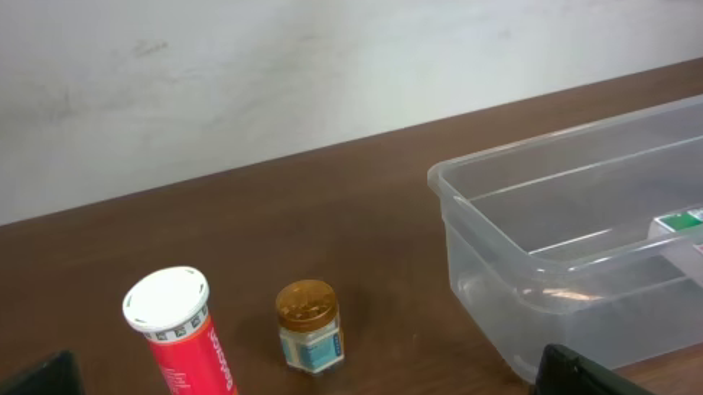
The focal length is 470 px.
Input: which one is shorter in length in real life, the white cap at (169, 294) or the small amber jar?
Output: white cap
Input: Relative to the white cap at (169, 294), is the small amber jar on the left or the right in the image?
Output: right
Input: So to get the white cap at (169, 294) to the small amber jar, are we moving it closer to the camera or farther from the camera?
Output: farther
